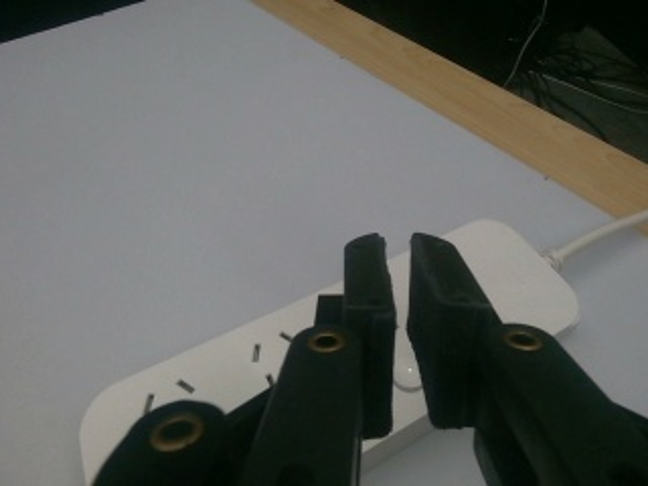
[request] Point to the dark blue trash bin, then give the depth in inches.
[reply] no dark blue trash bin in view
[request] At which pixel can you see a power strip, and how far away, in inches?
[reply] (223, 373), 6.6 in
